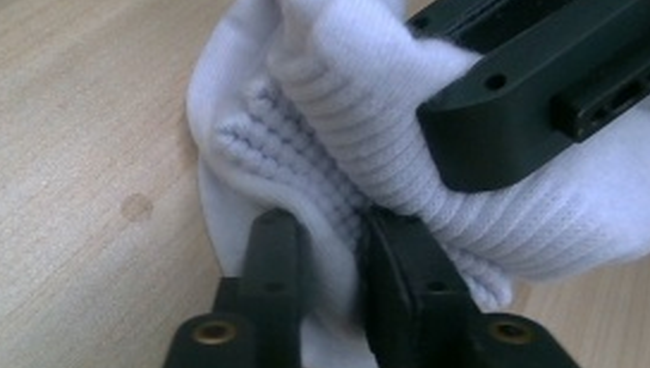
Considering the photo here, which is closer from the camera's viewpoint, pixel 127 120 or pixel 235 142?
pixel 235 142

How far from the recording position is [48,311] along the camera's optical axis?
0.282ft

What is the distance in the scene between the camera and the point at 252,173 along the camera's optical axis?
0.287ft

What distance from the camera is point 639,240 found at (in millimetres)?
98

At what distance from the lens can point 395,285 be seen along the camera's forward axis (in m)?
0.070

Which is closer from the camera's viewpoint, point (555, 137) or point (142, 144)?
point (555, 137)

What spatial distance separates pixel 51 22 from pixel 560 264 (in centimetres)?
11.5

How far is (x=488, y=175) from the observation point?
0.288 ft

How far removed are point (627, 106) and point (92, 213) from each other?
0.093 meters

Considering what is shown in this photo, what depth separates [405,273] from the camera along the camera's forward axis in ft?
0.228

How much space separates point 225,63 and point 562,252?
73mm

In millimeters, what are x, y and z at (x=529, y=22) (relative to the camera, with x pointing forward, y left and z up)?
(102, -38, 30)

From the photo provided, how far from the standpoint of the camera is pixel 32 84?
0.101 meters

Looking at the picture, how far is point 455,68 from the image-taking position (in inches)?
3.34

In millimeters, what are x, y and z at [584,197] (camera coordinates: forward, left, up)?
(95, -46, -2)

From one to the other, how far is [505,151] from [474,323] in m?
0.032

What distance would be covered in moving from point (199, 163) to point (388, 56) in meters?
0.049

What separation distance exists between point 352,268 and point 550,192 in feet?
0.125

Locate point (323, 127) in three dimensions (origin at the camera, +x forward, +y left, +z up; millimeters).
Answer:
(86, 0, 9)

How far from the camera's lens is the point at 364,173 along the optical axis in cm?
8.8

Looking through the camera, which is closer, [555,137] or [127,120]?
[555,137]
